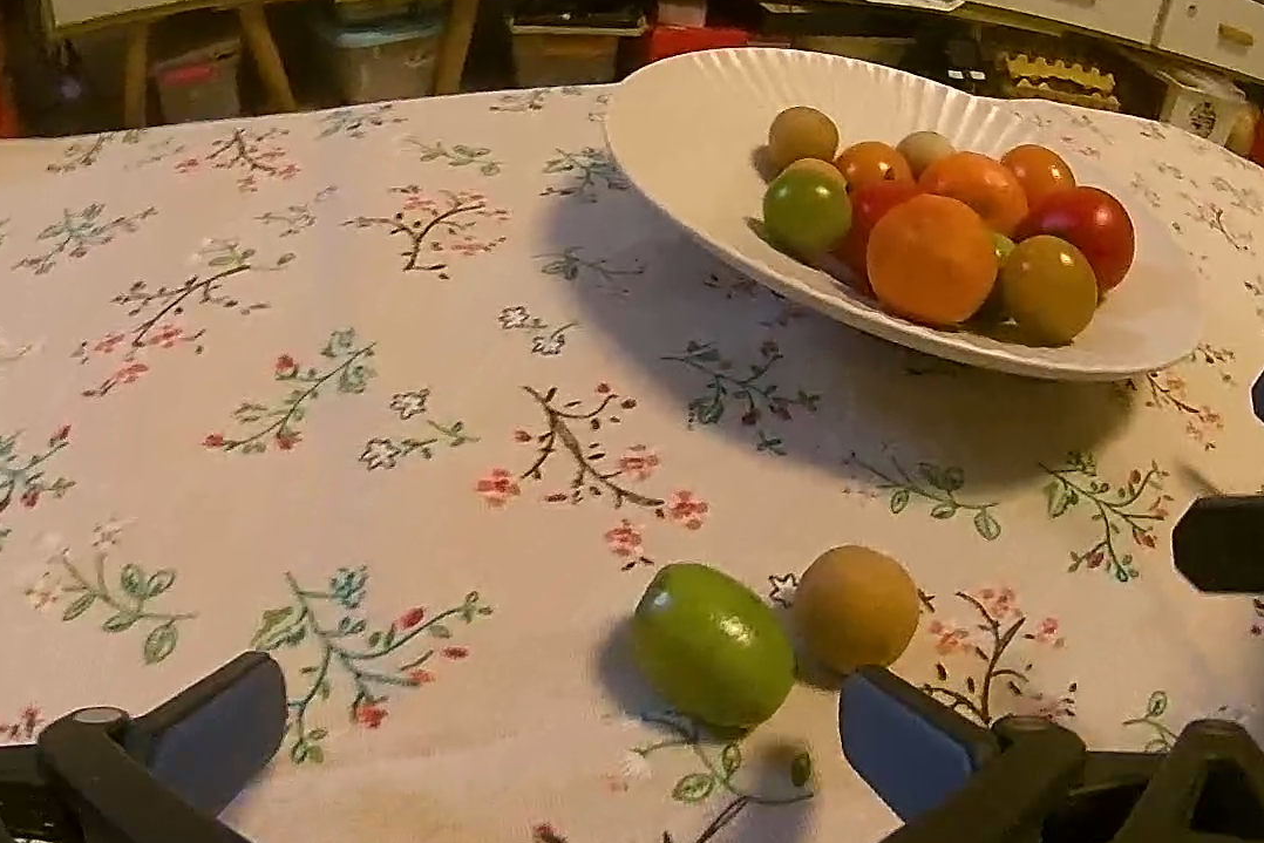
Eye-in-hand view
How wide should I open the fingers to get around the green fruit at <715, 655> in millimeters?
33
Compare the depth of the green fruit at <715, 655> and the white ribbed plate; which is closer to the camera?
green fruit
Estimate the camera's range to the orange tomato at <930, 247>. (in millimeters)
211
